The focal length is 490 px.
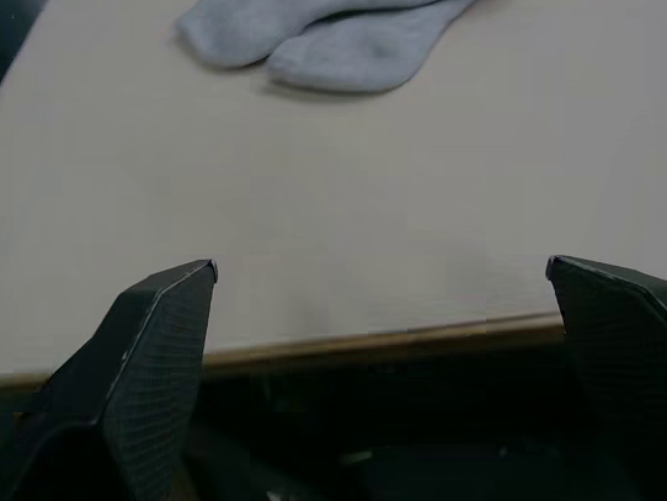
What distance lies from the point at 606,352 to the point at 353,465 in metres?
0.76

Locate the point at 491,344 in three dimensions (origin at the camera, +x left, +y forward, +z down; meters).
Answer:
(-0.046, 0.143, 0.027)

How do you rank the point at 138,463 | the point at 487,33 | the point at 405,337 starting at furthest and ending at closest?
the point at 487,33
the point at 405,337
the point at 138,463

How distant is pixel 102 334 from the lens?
6.7cm

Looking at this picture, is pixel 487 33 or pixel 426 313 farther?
pixel 487 33

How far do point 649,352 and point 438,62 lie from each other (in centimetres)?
16.7

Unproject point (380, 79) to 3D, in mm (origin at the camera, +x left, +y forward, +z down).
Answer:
(-19, 197, -70)

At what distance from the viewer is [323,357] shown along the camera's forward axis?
15.1 centimetres

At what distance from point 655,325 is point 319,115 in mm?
162

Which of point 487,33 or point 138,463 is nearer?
point 138,463

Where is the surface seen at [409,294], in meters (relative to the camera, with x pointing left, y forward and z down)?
(-0.023, 0.150, 0.014)

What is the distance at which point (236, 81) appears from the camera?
0.23 meters

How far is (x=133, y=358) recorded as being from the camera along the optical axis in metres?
0.06

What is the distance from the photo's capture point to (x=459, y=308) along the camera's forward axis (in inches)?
5.67

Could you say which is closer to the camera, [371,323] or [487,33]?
[371,323]

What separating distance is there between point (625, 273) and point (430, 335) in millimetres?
67

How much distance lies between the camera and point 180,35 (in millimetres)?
266

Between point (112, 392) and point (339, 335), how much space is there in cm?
9.5

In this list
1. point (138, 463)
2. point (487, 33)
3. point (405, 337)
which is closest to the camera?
point (138, 463)

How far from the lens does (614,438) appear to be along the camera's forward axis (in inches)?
3.15

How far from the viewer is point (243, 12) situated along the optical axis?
0.815ft

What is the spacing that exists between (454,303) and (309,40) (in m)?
0.14

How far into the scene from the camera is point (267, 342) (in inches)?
5.96
